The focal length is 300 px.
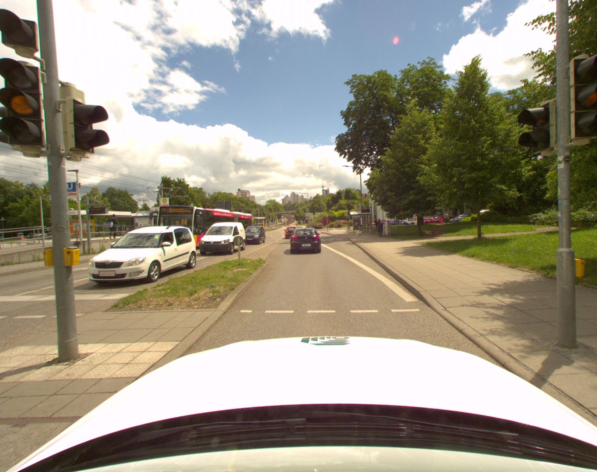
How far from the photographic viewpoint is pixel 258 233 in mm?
25437

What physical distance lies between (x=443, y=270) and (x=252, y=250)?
13.1 metres

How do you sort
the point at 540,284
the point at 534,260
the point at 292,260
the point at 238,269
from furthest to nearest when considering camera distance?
the point at 292,260, the point at 238,269, the point at 534,260, the point at 540,284

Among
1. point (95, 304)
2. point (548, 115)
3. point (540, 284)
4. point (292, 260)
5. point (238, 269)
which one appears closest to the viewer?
point (548, 115)

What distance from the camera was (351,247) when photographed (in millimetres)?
19281

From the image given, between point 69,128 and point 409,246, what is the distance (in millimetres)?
14875

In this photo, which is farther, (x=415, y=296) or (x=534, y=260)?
(x=534, y=260)

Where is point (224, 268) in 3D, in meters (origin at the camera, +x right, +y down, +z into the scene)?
(-2.39, 1.05, 10.08)

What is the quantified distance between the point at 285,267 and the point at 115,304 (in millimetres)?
5858

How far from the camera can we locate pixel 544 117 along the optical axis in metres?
3.16

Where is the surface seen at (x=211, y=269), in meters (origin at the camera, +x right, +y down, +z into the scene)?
(-2.82, 1.07, 10.06)

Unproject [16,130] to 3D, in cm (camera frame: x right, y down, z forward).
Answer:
(-285, -106, 321)

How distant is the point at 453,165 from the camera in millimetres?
13682

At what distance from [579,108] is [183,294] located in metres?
6.73

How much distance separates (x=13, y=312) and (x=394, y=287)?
25.7ft

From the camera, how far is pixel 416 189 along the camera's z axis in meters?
22.2

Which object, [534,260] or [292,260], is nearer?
[534,260]

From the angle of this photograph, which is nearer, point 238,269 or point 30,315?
point 30,315

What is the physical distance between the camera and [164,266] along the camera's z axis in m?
9.54

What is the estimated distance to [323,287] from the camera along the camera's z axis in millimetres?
7290

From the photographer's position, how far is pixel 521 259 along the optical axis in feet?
26.6

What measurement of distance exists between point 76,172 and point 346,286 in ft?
58.8

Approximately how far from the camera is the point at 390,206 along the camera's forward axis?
2274cm
